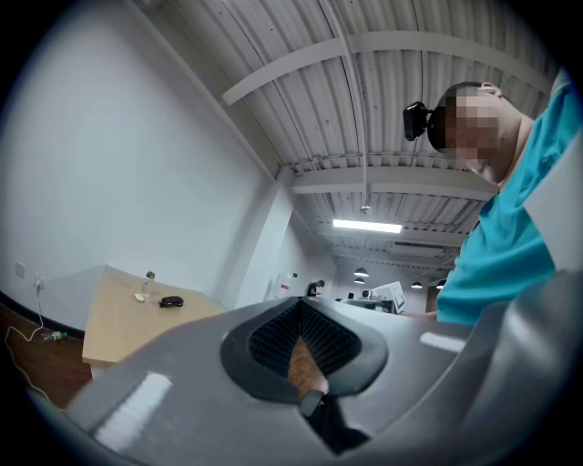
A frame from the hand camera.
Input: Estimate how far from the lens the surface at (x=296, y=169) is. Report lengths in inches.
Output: I'd estimate 79.4 inches.
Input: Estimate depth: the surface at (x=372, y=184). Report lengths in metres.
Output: Approximately 1.464 metres.
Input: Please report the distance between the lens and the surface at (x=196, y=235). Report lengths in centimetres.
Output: Somewhere near 110.9 centimetres.
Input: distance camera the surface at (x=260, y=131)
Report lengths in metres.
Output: 1.481 metres from the camera.
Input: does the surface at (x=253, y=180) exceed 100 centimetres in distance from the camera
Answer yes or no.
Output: Yes.
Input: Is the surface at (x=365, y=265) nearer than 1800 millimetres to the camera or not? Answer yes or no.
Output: No.
